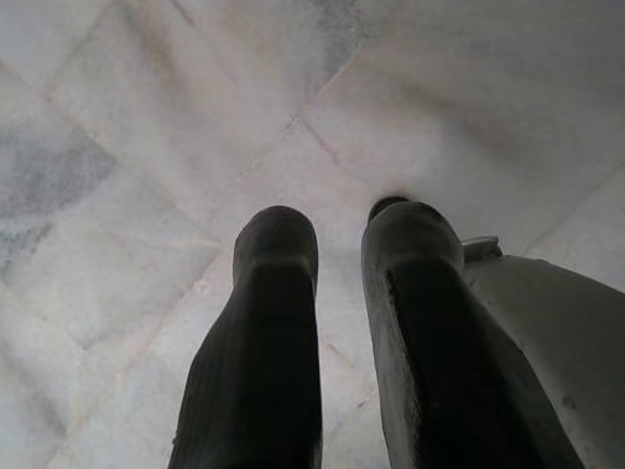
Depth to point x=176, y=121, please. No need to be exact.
59 cm
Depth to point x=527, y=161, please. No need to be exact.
57 cm
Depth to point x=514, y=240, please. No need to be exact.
58 cm
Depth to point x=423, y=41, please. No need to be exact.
57 cm
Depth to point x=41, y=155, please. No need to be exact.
62 cm
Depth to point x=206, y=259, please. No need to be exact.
62 cm
